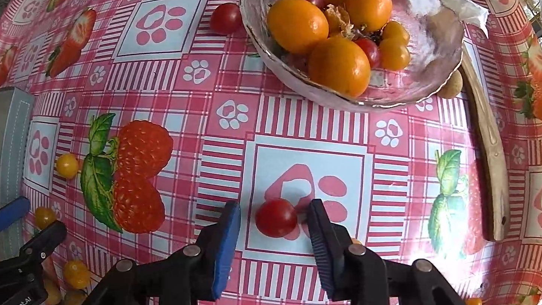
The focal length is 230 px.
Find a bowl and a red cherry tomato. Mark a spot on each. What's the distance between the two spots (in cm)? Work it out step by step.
Bowl: at (435, 29), depth: about 10.8 cm
Red cherry tomato: at (275, 217), depth: about 11.0 cm
Difference in the image plane: about 15.4 cm
Depth difference = 11.0 - 10.8 = 0.2 cm
Total distance = sqrt(difference in the image plane^2 + depth difference^2) = sqrt(15.4^2 + 0.2^2) = 15.4 cm
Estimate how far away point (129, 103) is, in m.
0.14
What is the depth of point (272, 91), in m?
0.14
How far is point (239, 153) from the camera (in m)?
0.13
